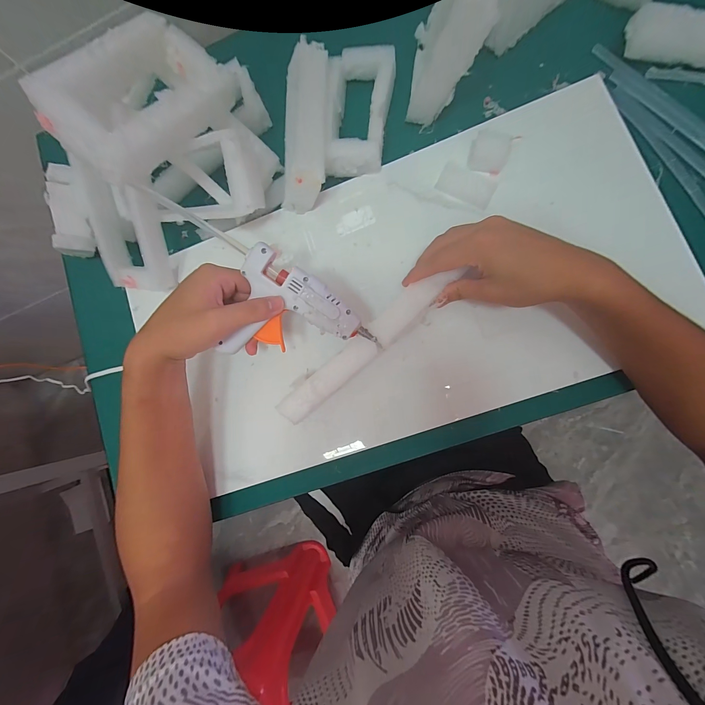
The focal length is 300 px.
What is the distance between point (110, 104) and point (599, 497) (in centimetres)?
137.8

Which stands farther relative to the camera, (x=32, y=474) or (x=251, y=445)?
(x=32, y=474)

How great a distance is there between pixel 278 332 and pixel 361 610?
0.916 ft

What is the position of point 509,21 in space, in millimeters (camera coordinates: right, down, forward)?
(175, -368, 338)

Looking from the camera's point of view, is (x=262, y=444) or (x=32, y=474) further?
(x=32, y=474)

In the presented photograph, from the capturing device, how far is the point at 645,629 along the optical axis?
18.6cm

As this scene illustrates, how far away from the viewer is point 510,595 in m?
0.240

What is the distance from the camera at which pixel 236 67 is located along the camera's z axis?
1.221ft

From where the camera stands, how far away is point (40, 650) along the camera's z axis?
1153mm

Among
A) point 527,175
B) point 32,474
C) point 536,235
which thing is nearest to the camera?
point 536,235

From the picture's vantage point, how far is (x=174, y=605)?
270mm

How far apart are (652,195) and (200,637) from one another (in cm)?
57.5

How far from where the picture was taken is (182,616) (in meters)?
0.269

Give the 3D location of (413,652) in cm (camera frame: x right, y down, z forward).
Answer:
(4.5, 22.1, 22.3)

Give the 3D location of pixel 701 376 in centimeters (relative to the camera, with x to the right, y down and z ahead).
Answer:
(27.3, 1.9, 23.8)

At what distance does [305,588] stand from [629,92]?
1234 millimetres

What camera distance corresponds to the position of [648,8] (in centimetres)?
30.3

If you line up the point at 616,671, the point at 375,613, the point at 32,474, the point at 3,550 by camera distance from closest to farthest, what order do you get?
the point at 616,671
the point at 375,613
the point at 32,474
the point at 3,550

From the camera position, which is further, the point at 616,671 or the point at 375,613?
the point at 375,613

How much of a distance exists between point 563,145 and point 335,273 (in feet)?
0.905

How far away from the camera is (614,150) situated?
0.315m

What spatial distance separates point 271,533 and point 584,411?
115.8 centimetres

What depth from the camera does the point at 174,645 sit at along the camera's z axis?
0.232m
